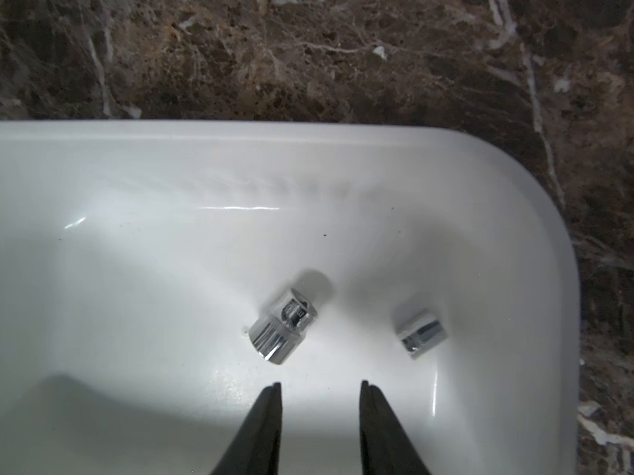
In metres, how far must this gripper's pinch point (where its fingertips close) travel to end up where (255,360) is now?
0.066

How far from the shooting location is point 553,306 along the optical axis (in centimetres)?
8.6

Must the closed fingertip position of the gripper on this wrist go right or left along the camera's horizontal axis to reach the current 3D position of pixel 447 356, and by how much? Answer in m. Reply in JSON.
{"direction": "right", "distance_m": 0.068}

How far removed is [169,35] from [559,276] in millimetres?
213

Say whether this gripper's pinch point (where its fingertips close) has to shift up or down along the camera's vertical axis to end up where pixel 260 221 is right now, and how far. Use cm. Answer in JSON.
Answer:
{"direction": "up", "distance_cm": 6.0}

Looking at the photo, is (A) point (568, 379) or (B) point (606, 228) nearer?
(A) point (568, 379)

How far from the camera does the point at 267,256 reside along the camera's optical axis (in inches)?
5.74

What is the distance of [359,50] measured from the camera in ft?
0.500

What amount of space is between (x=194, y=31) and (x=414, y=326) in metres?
0.197

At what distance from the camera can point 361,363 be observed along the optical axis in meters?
0.146

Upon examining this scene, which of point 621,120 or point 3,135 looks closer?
point 3,135

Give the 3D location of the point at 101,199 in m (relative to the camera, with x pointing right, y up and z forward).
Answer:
(-0.114, 0.019, 0.142)

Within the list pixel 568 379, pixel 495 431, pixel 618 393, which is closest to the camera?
pixel 568 379

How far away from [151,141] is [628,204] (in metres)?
0.236

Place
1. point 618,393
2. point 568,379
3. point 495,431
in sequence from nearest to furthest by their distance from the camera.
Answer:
point 568,379
point 495,431
point 618,393

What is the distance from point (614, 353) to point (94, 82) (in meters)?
0.328

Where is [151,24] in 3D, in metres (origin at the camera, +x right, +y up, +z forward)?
(-0.095, 0.114, 0.155)

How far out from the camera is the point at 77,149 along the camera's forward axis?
0.097 metres

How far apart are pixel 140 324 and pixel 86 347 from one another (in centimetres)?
3.4

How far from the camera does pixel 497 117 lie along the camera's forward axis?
15.0 centimetres

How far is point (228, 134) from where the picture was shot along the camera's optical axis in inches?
3.48

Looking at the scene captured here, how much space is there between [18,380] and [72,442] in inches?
1.83

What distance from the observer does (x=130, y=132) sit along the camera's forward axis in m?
0.089

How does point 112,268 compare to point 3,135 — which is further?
point 112,268

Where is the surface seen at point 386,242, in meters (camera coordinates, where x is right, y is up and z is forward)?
(0.037, -0.003, 0.144)

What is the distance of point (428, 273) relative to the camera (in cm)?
14.4

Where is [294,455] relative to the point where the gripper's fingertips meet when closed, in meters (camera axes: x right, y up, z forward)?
(-0.013, -0.062, 0.054)
